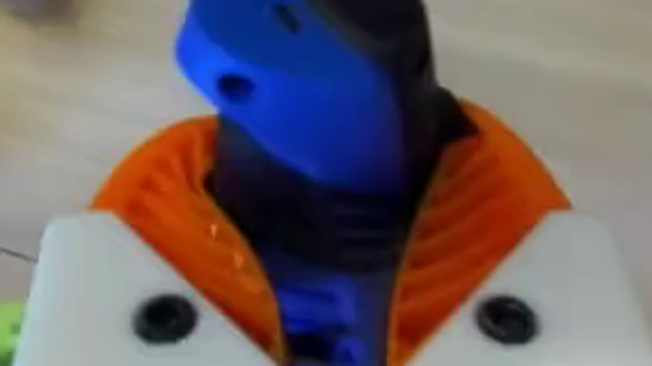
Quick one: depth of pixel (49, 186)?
I'd estimate 52.1 cm.
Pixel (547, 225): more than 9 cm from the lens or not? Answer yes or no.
Yes.
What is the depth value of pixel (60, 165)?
52.6 cm, roughly.
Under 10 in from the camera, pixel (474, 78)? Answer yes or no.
No.
